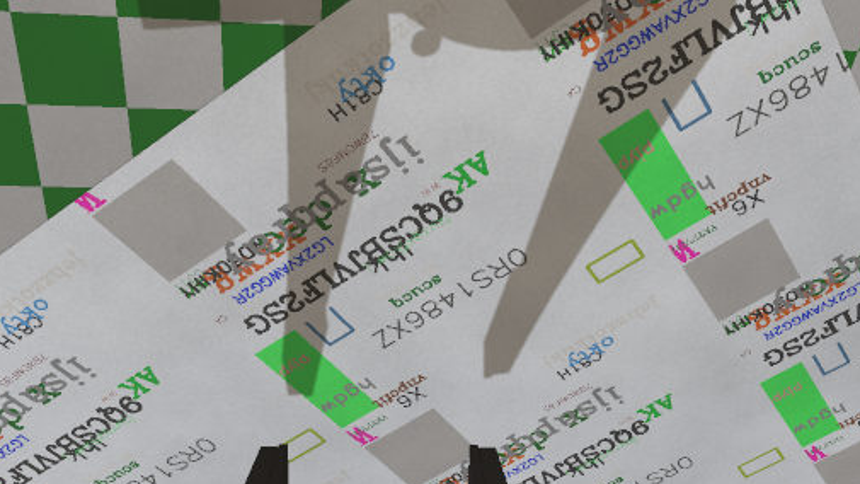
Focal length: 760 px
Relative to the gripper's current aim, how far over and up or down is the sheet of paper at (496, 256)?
Right 2.6 centimetres, up 4.7 centimetres
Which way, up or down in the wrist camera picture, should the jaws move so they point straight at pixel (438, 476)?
Down
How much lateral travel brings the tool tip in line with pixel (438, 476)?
Right 1.4 centimetres
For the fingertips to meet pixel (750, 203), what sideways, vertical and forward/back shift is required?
Right 8.0 centimetres, up 5.8 centimetres, forward 1.0 centimetres
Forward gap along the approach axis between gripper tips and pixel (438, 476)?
2.6 centimetres
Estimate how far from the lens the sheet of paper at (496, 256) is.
16.3 centimetres
